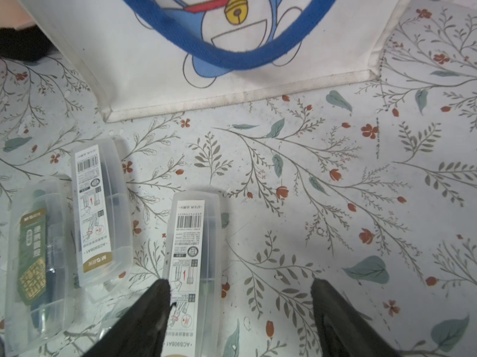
| the canvas bag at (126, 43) offset from fingertips along pointing direction (cm) | 13.6 |
| the canvas bag left-right relation to gripper | left |
